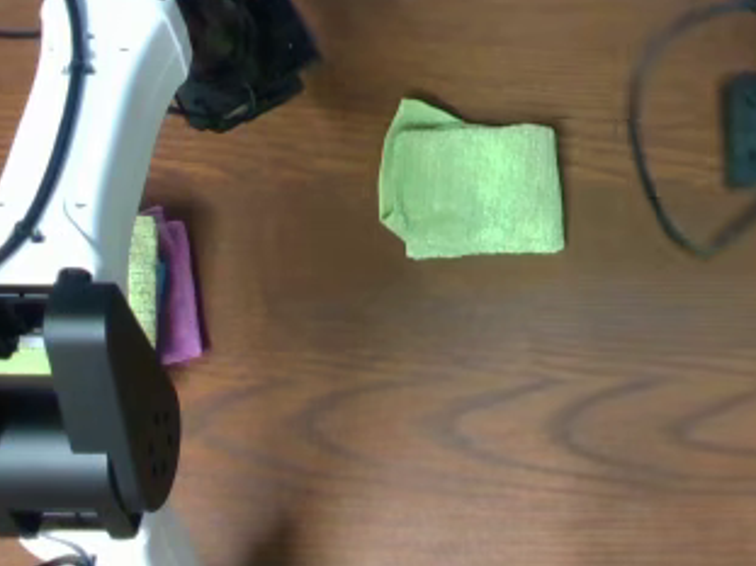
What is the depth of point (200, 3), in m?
0.593
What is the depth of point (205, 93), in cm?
75.6
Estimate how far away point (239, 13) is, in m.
0.704
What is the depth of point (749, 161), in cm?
63.8
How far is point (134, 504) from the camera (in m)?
0.492
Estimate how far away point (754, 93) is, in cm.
63.9
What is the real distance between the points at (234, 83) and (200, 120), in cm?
4.6
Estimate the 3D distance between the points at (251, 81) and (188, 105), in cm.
5.3
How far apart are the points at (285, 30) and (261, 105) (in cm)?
5.6
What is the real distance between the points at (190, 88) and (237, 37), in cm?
8.4
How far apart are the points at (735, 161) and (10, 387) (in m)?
0.393
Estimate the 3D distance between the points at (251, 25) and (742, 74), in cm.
31.7
